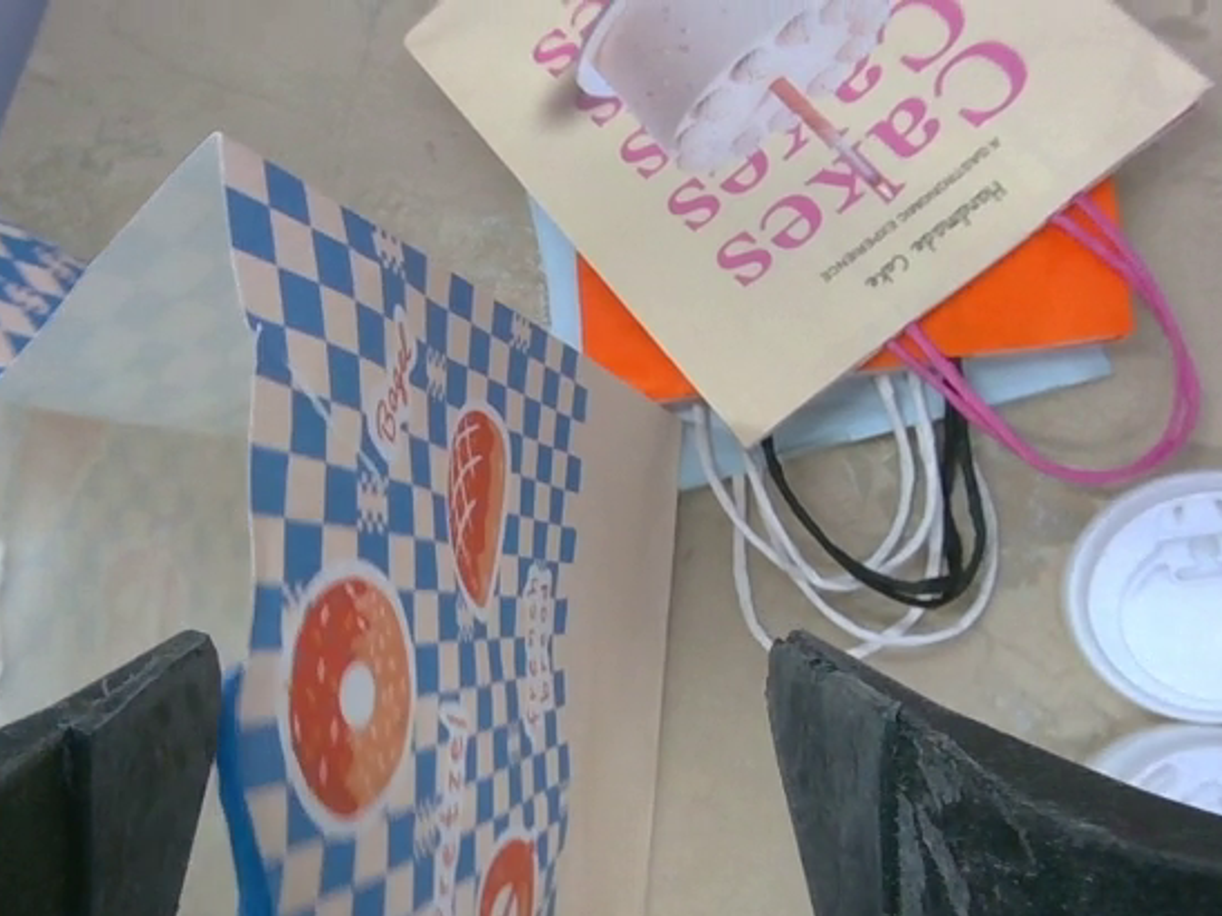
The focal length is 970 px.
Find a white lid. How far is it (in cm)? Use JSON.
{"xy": [1218, 586], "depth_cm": 33.2}
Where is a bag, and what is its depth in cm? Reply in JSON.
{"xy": [271, 447], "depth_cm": 16.6}
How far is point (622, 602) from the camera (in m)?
0.356
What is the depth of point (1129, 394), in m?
0.372
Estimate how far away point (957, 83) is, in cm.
37.6
